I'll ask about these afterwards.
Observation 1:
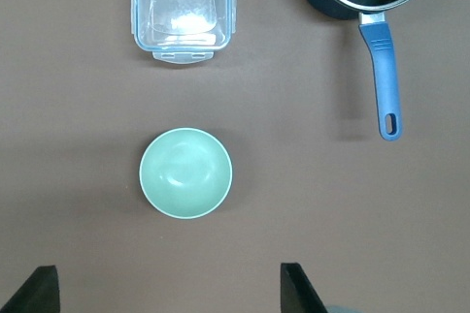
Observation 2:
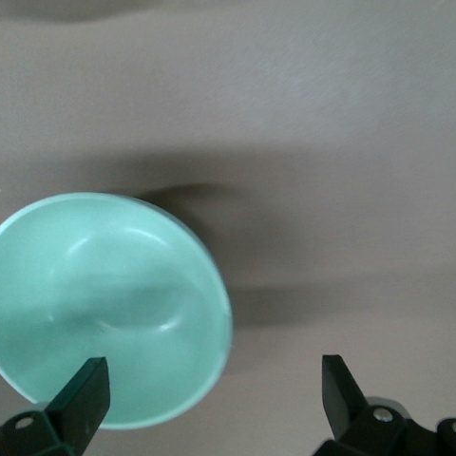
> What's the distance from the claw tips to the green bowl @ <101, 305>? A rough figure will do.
From the fingertips, the distance to the green bowl @ <101, 305> comes to 0.11 m.
